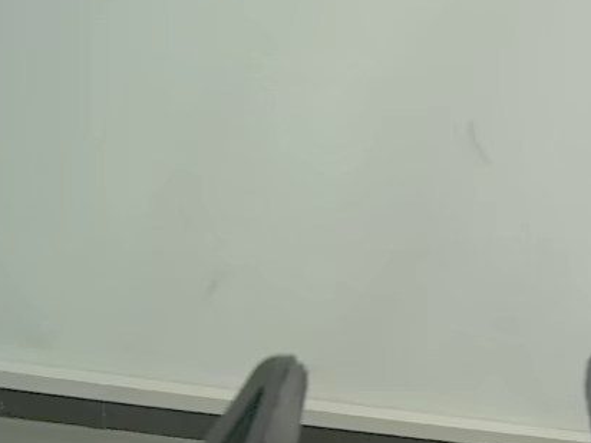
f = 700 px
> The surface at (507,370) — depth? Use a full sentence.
The surface at (507,370) lies at roughly 67.5cm from the camera.
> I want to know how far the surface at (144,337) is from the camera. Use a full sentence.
Looking through the camera, the surface at (144,337) is about 70.6cm away.
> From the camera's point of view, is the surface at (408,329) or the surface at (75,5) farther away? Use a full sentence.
Between the surface at (75,5) and the surface at (408,329), the greater distance from the camera belongs to the surface at (408,329).
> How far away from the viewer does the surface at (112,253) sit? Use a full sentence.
The surface at (112,253) appears at a camera distance of 66.9cm.
